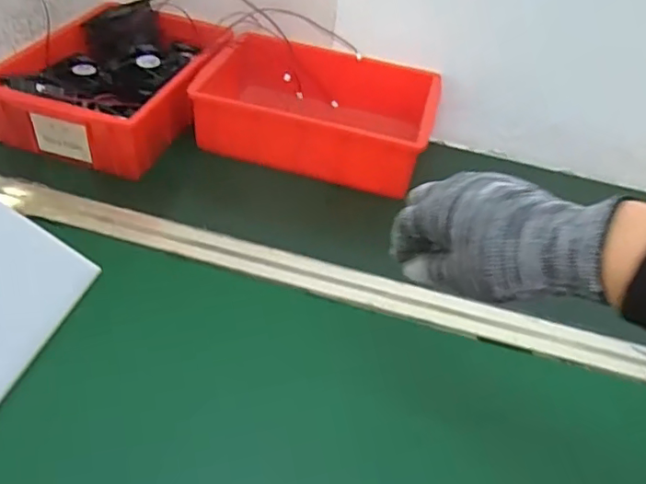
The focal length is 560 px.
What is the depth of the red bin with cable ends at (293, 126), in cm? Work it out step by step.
Opposite edges: (190, 83), (428, 143)
Physical size ≈ 32.5 cm
Size in pixels = √((428 − 190)² + (143 − 83)²) = 245 px
Depth = focal length × physical size / size in pixels = 560 × 32.5 / 245 = 74.3 cm
